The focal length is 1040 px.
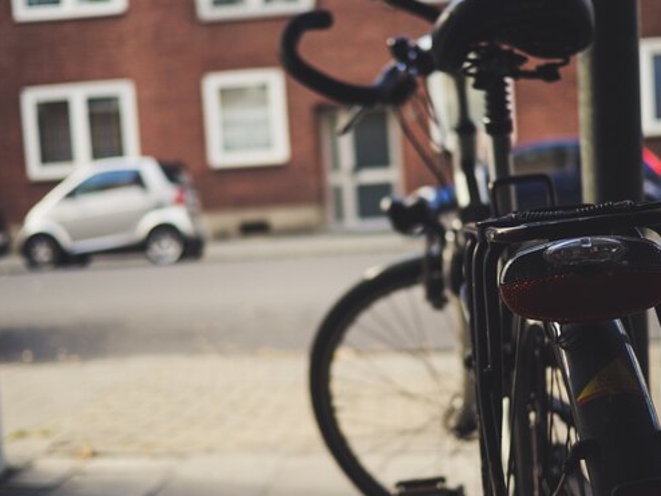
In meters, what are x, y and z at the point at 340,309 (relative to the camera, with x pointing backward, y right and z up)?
(-3.23, 0.03, -0.19)

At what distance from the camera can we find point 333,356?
3.29m

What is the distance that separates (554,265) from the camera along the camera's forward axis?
4.87 feet

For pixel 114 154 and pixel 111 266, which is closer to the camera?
pixel 111 266

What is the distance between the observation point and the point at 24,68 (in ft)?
76.9

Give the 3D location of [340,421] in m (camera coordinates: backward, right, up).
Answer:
(-3.41, 0.03, -0.57)

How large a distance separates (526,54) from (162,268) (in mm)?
13940

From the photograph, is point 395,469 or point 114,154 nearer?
point 395,469

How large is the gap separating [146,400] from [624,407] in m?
4.68

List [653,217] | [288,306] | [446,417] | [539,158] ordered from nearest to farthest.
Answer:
[653,217]
[446,417]
[288,306]
[539,158]

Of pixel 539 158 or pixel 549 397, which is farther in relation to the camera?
pixel 539 158

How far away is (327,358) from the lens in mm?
3279

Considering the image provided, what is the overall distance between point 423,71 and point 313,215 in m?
19.8

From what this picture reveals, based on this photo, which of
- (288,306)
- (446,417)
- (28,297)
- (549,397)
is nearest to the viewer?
(549,397)

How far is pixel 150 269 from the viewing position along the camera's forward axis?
51.9 ft

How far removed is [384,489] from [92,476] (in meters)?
1.37

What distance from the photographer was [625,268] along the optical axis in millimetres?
1444

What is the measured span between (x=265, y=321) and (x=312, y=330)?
853 millimetres

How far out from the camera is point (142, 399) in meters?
5.96

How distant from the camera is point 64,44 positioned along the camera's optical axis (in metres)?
23.4

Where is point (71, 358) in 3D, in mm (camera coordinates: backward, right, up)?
(-7926, -1968, -845)

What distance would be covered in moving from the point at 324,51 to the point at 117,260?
22.0 ft

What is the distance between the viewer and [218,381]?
21.2ft
